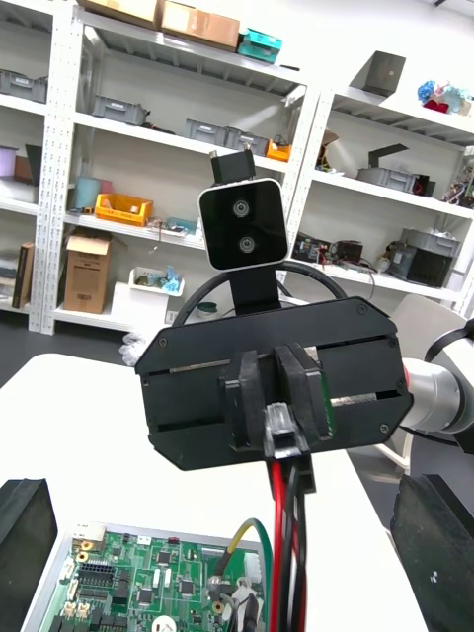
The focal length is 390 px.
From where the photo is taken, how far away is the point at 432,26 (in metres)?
2.320

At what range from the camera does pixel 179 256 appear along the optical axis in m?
2.588

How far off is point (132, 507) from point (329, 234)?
2527 millimetres

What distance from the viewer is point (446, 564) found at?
0.080 metres

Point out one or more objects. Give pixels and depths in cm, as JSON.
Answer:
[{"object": "board", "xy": [138, 584], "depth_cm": 32.0}, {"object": "harness", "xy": [286, 514], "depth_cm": 9.3}]

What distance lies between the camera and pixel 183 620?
0.303 m

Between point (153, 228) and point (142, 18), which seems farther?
point (153, 228)

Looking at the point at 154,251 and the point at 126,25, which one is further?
the point at 154,251

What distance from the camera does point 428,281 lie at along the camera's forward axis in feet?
8.737

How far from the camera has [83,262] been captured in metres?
2.297

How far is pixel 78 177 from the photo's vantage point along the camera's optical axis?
7.547ft

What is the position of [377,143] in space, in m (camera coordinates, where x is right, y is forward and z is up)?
(0.950, 2.539, 1.130)

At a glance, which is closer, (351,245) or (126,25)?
(126,25)

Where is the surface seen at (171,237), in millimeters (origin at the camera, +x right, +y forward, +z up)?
(-372, 2318, 461)

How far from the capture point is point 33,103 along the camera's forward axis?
1956 millimetres

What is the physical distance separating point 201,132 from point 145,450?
6.214 ft

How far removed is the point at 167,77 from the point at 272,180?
2456 mm

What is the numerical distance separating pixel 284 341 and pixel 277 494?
89 millimetres
